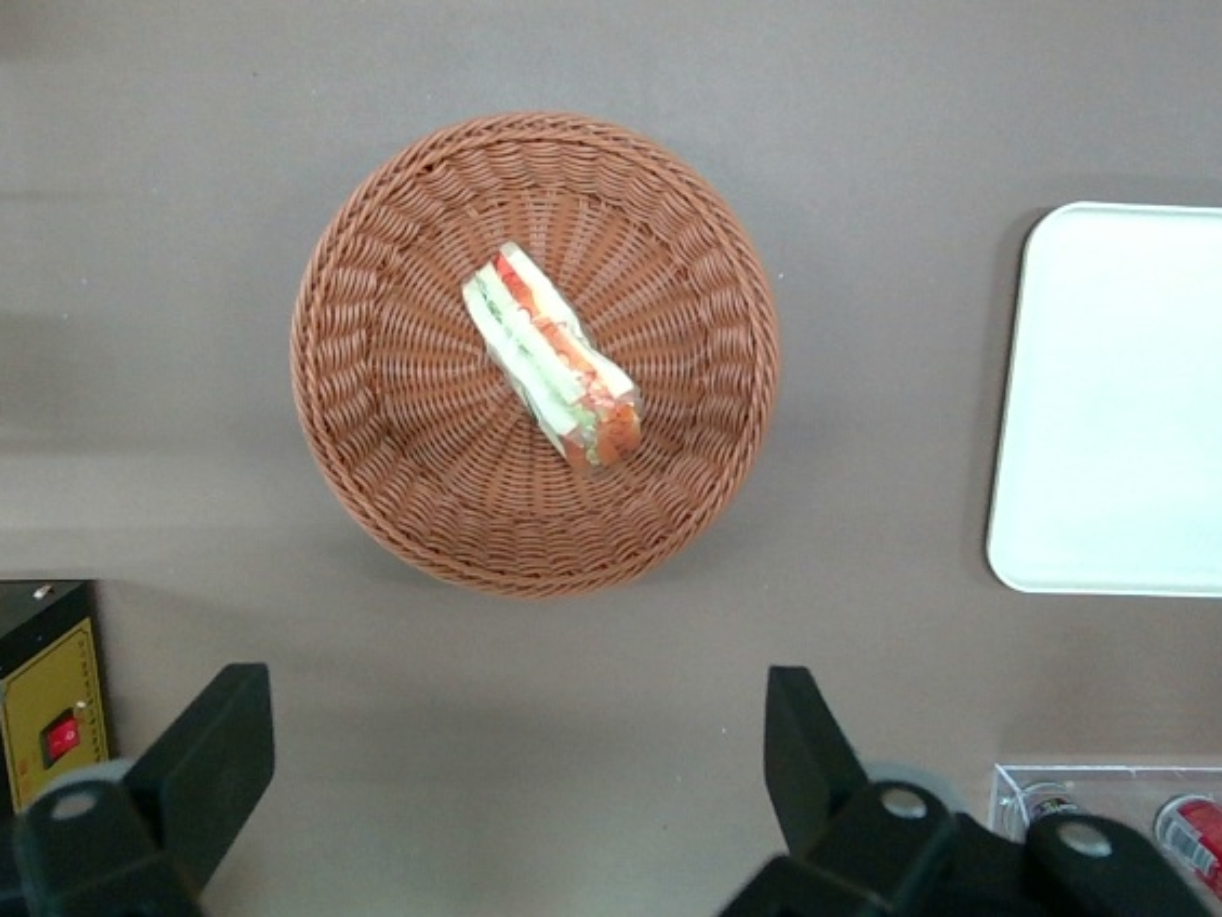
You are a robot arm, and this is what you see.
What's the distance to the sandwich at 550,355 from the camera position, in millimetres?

456 mm

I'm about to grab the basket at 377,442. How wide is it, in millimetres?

290 mm

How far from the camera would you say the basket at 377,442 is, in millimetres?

543 mm

